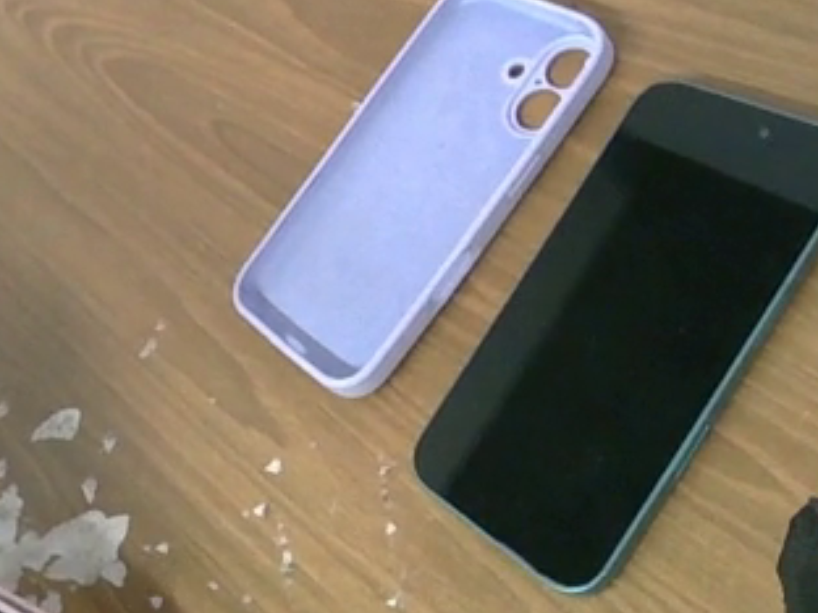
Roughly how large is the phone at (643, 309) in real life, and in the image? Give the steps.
Actual span ≈ 14.6 cm
Edges: (496, 541), (772, 108)
Span in pixels = √((772 - 496)² + (541 - 108)²) = 513 px
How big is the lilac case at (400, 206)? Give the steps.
Actual span ≈ 15.1 cm
Edges: (291, 357), (548, 3)
Span in pixels = √((548 - 291)² + (357 - 3)²) = 437 px
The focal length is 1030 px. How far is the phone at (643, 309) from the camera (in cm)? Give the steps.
Distance = focal length × actual span / span in pixels = 1030 × 14.6 / 513 = 29.3 cm
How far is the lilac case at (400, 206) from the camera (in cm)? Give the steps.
Distance = focal length × actual span / span in pixels = 1030 × 15.1 / 437 = 35.6 cm
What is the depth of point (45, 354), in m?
0.44
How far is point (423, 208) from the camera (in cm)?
35.4
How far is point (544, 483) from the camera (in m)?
0.29
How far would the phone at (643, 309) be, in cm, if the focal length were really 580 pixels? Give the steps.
Distance = focal length × actual span / span in pixels = 580 × 14.6 / 513 = 16.5 cm
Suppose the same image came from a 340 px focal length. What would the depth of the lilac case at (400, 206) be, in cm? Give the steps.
Distance = focal length × actual span / span in pixels = 340 × 15.1 / 437 = 11.7 cm
